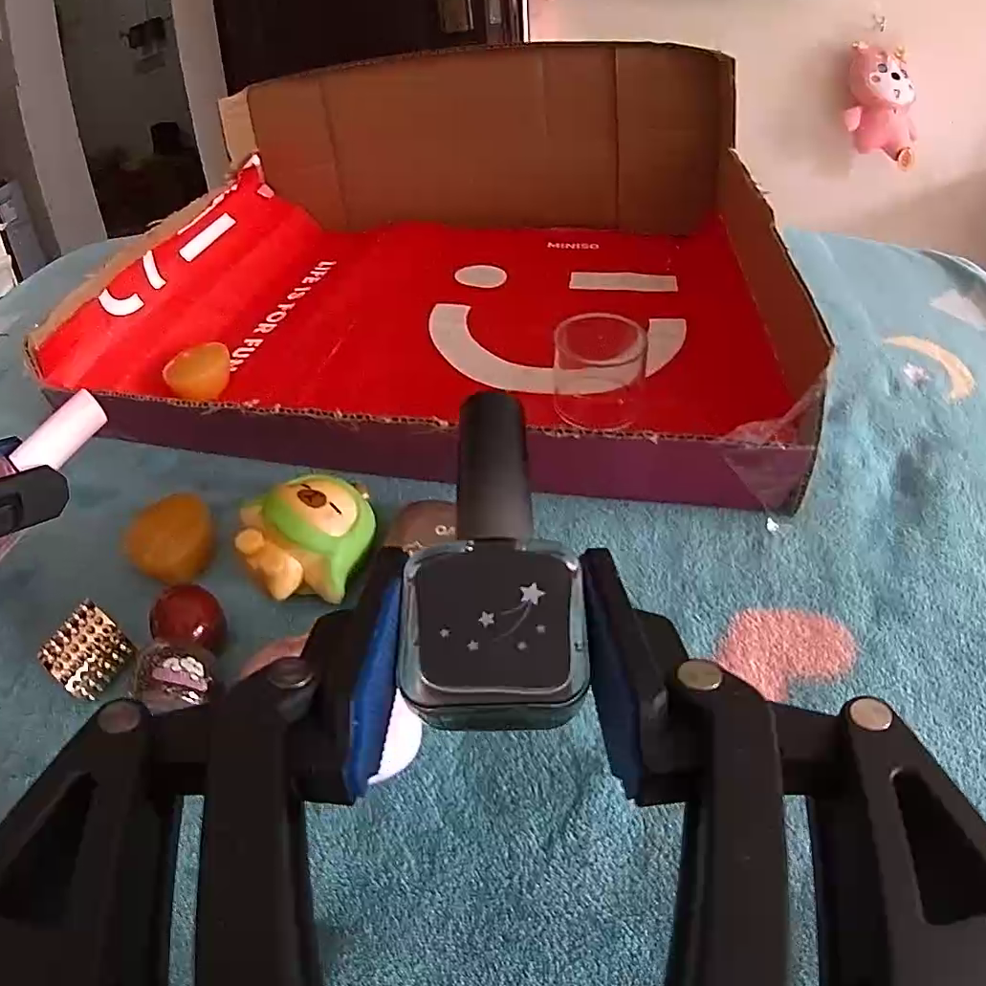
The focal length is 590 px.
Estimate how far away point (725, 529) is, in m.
0.19
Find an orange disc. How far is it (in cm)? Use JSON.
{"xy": [170, 537], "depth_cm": 18.8}
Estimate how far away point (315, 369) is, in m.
0.29
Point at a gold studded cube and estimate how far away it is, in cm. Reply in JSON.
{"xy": [86, 649], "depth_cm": 14.6}
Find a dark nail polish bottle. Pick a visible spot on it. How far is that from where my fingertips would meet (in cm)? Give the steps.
Where the fingertips would meet: pixel (496, 577), depth ≈ 12.9 cm
Dark nail polish bottle: pixel (495, 633), depth ≈ 10.0 cm
Ahead = object depth − fingertip depth = 10.0 − 12.9 = -2.9 cm
Right of the fingertips ≈ 0.0 cm
Down from the fingertips ≈ 0.2 cm
Total distance = √(ahead² + right² + down²) = √((-2.9)² + 0.0² + 0.2²) = 2.9 cm
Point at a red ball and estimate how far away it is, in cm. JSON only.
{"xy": [189, 614], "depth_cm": 15.8}
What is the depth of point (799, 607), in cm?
16.4
